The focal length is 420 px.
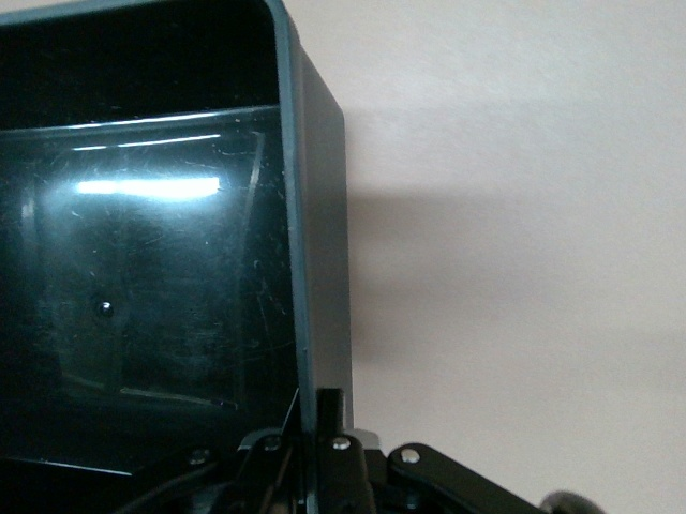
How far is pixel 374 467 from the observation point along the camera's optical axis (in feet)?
0.37

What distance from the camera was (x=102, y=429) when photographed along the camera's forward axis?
263 mm

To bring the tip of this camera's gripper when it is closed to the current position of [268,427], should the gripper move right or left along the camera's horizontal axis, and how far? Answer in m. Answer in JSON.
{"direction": "left", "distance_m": 0.035}

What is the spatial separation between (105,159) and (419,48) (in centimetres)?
18.7

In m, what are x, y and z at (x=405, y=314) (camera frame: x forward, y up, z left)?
(0.264, -0.035, -0.038)

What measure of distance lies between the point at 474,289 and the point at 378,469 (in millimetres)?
163

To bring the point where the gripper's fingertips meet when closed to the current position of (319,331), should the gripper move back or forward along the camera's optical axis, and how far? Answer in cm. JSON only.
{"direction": "back", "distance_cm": 3.0}

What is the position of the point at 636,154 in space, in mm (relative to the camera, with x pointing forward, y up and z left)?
(225, 57, -159)

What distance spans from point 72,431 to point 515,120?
0.33m

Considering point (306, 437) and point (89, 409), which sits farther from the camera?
point (89, 409)

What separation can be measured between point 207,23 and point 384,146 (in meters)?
0.14

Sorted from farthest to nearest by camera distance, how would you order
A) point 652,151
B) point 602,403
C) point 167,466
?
point 602,403
point 652,151
point 167,466

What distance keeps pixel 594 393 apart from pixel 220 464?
244 millimetres

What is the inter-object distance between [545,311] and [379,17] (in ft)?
0.64

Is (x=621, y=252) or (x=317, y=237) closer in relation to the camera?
(x=317, y=237)

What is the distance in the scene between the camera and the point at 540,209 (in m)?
0.24

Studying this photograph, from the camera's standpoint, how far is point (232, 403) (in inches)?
9.78

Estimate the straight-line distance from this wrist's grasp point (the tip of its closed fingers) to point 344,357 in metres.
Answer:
0.03

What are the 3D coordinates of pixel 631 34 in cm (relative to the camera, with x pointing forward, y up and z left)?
(21.3, 11.6, -14.8)

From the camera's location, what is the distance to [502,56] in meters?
0.22

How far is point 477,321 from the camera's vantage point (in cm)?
25.8

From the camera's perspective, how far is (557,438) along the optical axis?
0.27 m

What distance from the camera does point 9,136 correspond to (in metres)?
0.24

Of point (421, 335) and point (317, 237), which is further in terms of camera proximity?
point (421, 335)

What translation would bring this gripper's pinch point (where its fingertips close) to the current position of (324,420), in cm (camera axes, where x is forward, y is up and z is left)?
(-3.1, 0.8, -0.4)

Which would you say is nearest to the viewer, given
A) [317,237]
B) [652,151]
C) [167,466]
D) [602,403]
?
[167,466]

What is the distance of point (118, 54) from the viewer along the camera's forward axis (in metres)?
0.14
